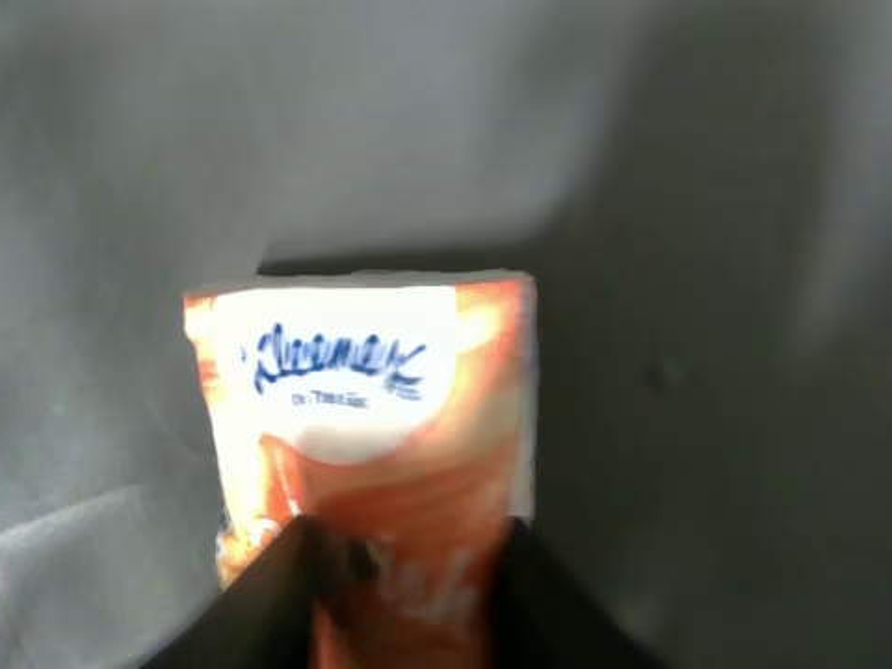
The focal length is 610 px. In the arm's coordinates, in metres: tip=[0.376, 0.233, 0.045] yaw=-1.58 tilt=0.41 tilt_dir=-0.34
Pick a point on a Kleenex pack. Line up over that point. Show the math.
Kleenex pack: at (367, 389)
Where the gripper would land: (394, 548)
Error right in the image ≈ -0.005 m
Error up in the image ≈ 0.028 m
Image right, in the arm's axes = (cos(yaw), sin(yaw)) = (cos(-1.58), sin(-1.58)) = (-0.009, -1.000)
Image up, in the arm's axes = (-sin(yaw), cos(yaw)) = (1.000, -0.009)
Move = error right × image right + error up × image up = -0.005 × (-0.009, -1.000) + 0.028 × (1.000, -0.009) = (0.028, 0.005) m
Target = tip + move = (0.376, 0.233) + (0.028, 0.005) = (0.404, 0.238) m
Distance to move = √(0.028² + 0.005²) = 0.028 m
Already lined up (within 0.02 m)? 0.028 ≥ 0.02, so no
